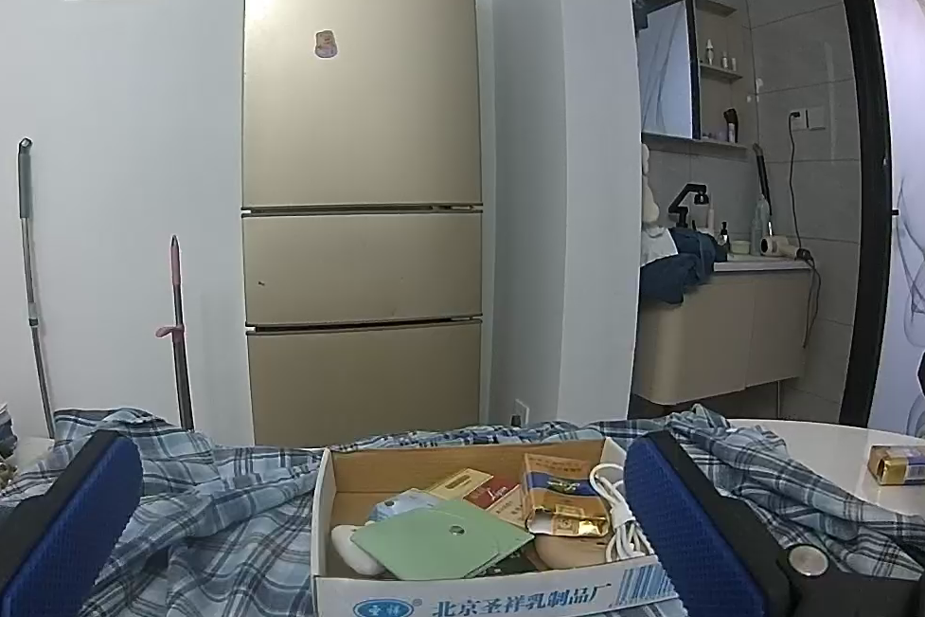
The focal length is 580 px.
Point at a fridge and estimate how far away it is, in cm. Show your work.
Location: (361, 43)
Opposite edges: (243, 155), (480, 155)
Size in pixels = 480 - 243 = 237 px
Physical size ≈ 51.5 cm
Depth = focal length × physical size / size in pixels = 580 × 51.5 / 237 = 126.0 cm
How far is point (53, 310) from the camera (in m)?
1.578
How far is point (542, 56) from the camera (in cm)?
149.3
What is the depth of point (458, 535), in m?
0.335
